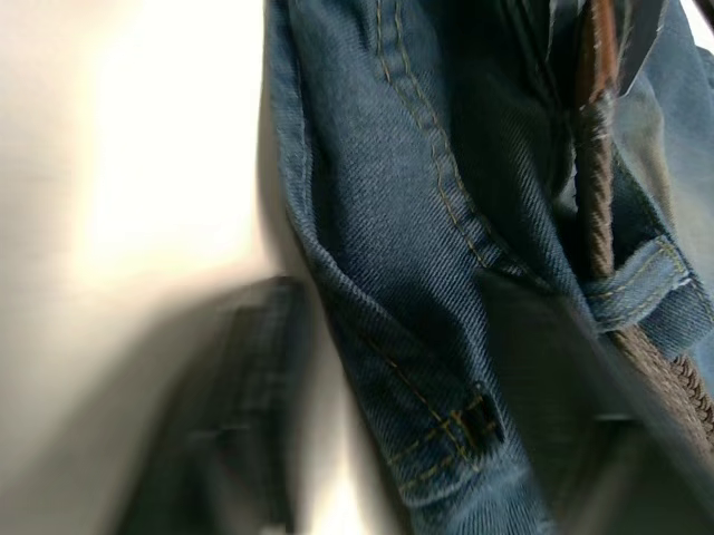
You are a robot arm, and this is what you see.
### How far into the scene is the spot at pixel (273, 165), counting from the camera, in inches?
I'd estimate 4.0 inches.

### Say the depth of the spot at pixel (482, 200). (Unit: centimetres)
Depth: 11.5 centimetres.

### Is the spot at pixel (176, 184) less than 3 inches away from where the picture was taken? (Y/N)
N

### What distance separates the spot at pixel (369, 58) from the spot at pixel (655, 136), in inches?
It's about 4.4 inches.

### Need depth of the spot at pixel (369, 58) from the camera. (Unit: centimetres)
Around 11.6 centimetres.

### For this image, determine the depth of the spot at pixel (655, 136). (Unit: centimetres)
15.4 centimetres, roughly.

